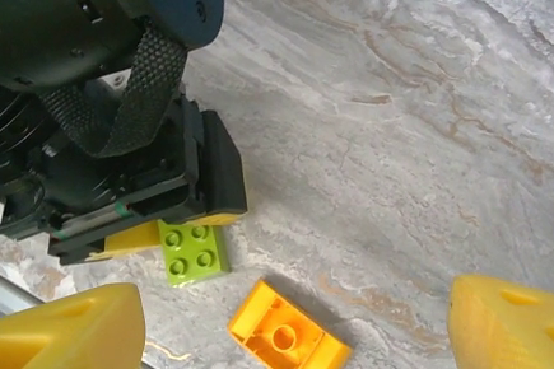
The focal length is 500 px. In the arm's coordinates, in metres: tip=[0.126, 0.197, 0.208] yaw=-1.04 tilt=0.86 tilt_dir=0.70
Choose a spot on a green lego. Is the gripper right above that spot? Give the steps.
Green lego: pixel (192, 251)
Spot straight below the gripper: (364, 318)
Offset right in the picture ≈ -0.092 m
Offset up in the picture ≈ 0.037 m
Picture right, in the arm's axes = (cos(yaw), sin(yaw)) = (cos(-1.04), sin(-1.04)) = (0.506, -0.862)
Picture up, in the arm's axes = (-sin(yaw), cos(yaw)) = (0.862, 0.506)
Move = offset right × picture right + offset up × picture up = -0.092 × (0.506, -0.862) + 0.037 × (0.862, 0.506) = (-0.015, 0.098) m
Goal = tip + move = (0.126, 0.197) + (-0.015, 0.098) = (0.111, 0.295) m
Length of the move = √((-0.015)² + 0.098²) = 0.099 m
Lined up (within 0.02 m)? 0.099 ≥ 0.02, so no
